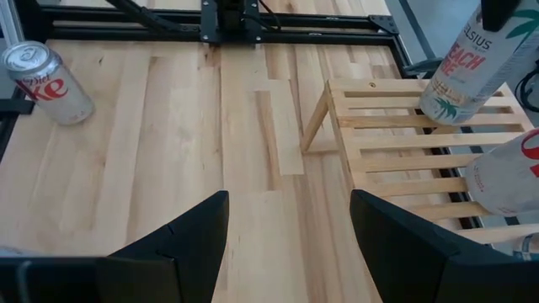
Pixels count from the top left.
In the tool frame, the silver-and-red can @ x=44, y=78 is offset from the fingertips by 31 cm to the left, 2 cm up and 28 cm forward.
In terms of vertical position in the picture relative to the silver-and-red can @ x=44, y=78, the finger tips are further down.
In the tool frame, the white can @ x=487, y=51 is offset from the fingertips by 18 cm to the right, 6 cm up and 15 cm forward.
